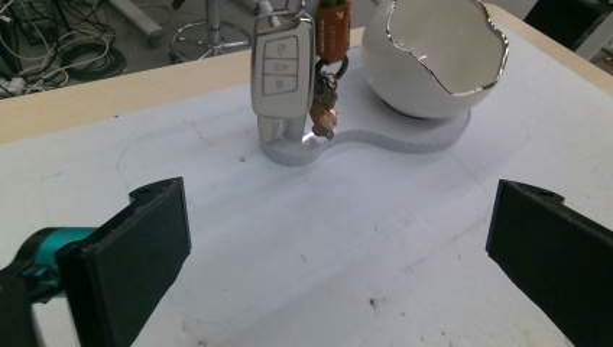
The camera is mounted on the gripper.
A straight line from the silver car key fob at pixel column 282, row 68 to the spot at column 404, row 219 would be 0.16 metres long.
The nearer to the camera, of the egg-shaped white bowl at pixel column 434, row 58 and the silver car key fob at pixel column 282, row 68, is the silver car key fob.
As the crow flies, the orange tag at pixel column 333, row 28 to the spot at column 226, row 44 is 1.20 metres.
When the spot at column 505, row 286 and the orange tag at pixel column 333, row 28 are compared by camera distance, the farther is the spot at column 505, row 286.
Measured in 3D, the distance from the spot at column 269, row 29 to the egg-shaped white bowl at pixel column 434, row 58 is 0.23 metres.
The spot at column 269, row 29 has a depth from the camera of 0.19 metres.
